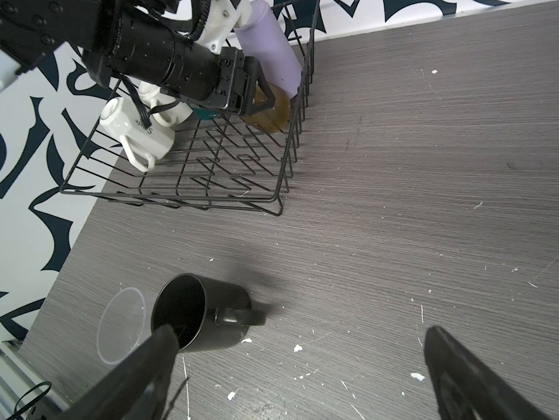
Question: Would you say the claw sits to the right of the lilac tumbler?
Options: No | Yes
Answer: Yes

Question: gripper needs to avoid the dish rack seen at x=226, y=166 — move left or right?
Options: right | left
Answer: right

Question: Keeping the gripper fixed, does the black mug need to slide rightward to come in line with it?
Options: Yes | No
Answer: Yes

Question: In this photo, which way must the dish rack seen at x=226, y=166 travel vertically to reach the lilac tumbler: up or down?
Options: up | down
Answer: up

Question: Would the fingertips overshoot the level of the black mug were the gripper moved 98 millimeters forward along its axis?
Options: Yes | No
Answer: No

